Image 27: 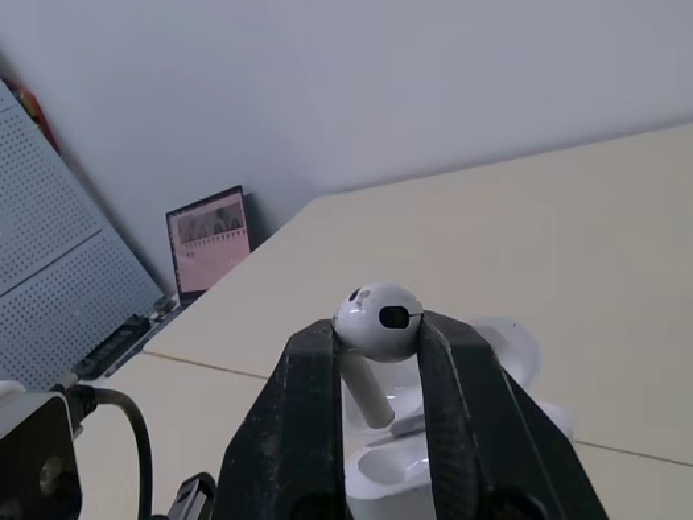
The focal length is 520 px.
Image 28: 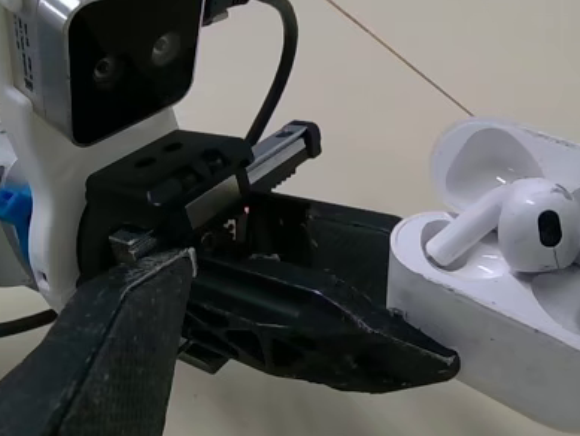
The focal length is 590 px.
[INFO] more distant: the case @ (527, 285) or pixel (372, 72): pixel (372, 72)
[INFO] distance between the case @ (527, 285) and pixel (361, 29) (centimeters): 48.6
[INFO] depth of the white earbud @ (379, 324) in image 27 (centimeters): 9.3
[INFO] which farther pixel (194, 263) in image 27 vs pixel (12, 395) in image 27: pixel (194, 263) in image 27
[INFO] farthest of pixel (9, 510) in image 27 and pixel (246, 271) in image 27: pixel (246, 271) in image 27
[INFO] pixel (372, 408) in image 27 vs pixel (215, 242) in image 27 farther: pixel (215, 242) in image 27
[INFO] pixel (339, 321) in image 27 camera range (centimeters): 9.6
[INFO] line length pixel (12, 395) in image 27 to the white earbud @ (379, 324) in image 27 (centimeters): 10.9
